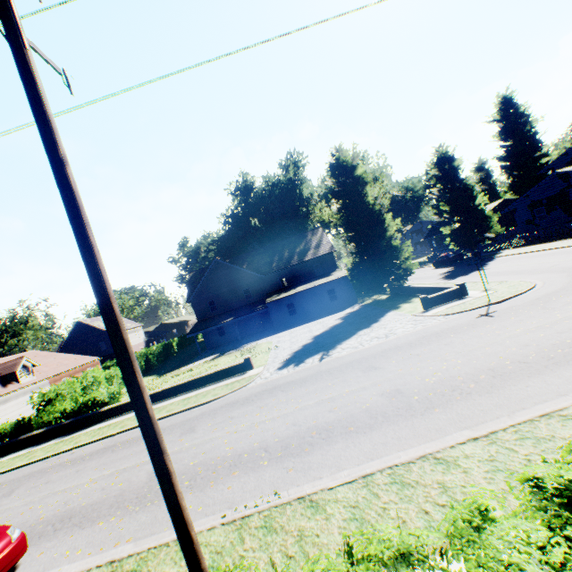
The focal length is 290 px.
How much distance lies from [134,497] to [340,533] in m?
6.73

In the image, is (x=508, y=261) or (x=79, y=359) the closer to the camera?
(x=508, y=261)

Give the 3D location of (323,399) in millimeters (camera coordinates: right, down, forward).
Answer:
(1364, 4190, 10516)

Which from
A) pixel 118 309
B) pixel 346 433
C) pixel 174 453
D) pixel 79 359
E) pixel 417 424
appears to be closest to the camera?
pixel 118 309

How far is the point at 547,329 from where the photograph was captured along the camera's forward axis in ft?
32.6

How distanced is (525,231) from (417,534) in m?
43.2

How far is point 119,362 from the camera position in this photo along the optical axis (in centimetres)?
366

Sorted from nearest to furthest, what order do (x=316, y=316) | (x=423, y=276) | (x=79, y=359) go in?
(x=316, y=316) < (x=423, y=276) < (x=79, y=359)

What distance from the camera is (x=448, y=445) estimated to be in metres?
6.01

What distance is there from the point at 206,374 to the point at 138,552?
12573mm

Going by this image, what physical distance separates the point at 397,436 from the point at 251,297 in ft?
107

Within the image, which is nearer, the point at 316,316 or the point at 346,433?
the point at 346,433

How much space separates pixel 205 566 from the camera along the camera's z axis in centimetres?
373

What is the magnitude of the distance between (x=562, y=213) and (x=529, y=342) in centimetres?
3224

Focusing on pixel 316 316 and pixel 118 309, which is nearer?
pixel 118 309

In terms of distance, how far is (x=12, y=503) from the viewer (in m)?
10.9

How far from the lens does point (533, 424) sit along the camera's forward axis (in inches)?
227

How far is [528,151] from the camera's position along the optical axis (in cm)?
5147

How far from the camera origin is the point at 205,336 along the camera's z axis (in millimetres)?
38531

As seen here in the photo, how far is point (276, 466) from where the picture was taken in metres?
7.50

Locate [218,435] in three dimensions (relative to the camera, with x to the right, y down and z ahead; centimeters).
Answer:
(-249, 552, 1054)

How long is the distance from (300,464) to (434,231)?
60858mm

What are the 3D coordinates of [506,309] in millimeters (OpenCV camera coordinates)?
(10303, 1108, 13375)
